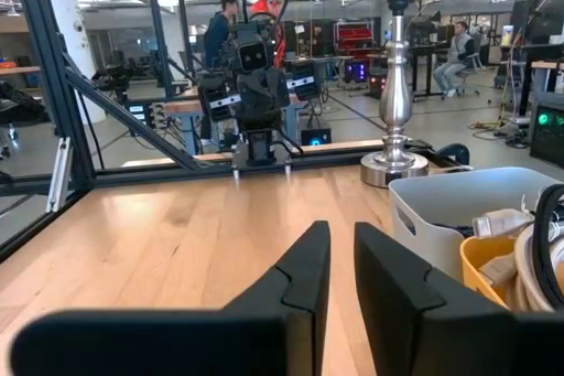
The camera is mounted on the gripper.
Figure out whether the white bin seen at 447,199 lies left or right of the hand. right
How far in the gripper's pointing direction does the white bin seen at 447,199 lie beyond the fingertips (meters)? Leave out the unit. 0.326
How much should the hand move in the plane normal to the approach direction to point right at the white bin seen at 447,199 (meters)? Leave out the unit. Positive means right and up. 0.166, -0.133
